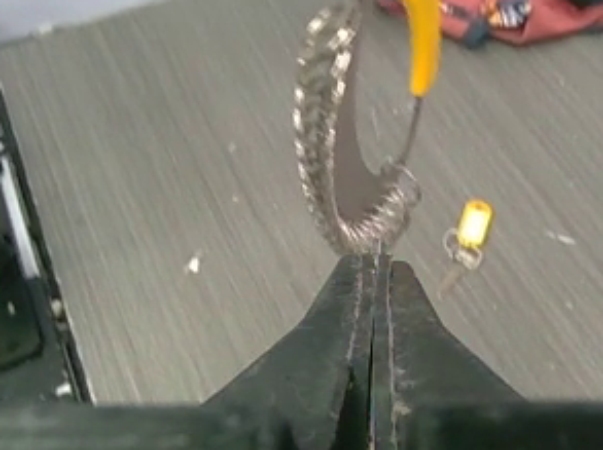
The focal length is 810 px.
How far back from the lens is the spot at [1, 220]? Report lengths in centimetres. That's 67.3 cm.
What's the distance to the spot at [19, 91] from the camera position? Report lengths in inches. Estimated at 30.3 in.
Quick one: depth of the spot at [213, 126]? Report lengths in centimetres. Maybe 72.8 cm.
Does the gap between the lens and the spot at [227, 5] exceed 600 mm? yes
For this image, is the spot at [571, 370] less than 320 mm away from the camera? no
